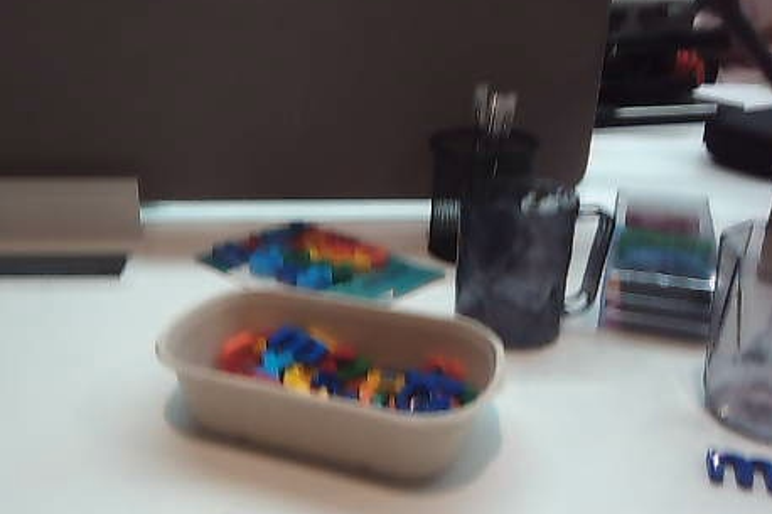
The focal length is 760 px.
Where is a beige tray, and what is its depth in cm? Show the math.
Location: (341, 432)
Opposite edges: (158, 356), (483, 405)
Span in the image = sqrt((483 - 158)^2 + (405 - 356)^2) = 329 px
Real span ≈ 17.1 cm
Distance = focal length * real span / span in the image = 760 * 17.1 / 329 = 39.5 cm
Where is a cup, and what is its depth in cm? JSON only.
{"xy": [518, 221], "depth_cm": 48.2}
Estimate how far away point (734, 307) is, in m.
0.413
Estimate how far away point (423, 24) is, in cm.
67.0
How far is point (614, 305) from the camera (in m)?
0.539
